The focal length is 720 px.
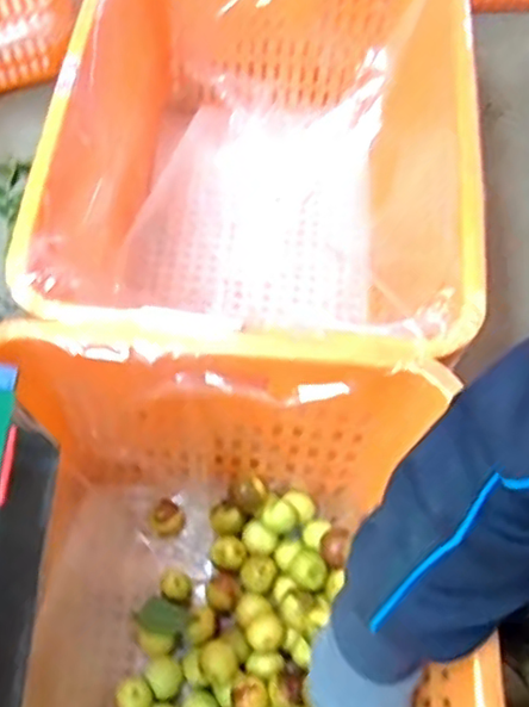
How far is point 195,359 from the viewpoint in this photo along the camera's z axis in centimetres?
53.4

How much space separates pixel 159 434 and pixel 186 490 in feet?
0.297

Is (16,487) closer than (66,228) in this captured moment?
Yes

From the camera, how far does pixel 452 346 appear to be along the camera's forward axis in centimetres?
55.1

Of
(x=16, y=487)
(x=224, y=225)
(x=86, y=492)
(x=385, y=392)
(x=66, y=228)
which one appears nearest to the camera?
(x=16, y=487)

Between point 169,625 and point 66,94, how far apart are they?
0.505 meters

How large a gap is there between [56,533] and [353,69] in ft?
2.174

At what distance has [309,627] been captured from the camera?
2.076 ft

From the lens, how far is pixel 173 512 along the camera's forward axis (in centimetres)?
71.8

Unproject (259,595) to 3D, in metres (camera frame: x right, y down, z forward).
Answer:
(-0.008, 0.225, 0.685)

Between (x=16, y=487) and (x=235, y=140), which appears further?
(x=235, y=140)

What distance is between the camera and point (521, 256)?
92.2cm

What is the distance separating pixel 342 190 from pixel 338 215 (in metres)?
0.038

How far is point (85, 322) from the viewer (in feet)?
1.741

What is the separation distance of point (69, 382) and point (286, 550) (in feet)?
0.899

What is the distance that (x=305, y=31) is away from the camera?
2.898 ft

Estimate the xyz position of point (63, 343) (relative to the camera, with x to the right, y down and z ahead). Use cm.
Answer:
(-15.3, -0.7, 52.6)

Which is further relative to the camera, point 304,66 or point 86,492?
point 304,66

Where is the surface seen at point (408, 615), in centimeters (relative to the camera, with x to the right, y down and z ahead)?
(7.7, 14.4, 41.7)

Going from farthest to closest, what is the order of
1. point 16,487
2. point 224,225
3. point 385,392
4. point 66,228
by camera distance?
point 224,225 → point 66,228 → point 385,392 → point 16,487

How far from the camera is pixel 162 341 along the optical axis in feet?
1.759

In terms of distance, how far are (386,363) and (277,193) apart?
1.491 feet

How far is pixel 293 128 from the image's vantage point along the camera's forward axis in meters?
0.966
